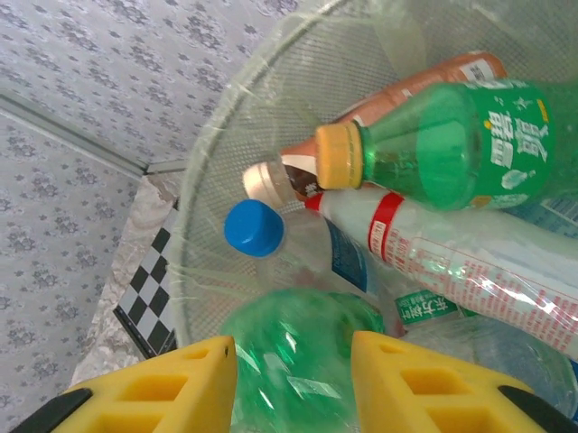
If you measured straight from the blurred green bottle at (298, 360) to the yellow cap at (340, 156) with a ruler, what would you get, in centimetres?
8.8 centimetres
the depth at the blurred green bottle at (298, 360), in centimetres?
13.8 centimetres
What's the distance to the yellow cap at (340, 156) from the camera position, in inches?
6.2 inches
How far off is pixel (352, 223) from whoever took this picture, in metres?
0.222 metres
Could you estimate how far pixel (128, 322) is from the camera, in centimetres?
60.1 centimetres
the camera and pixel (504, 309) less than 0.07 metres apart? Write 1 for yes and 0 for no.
0
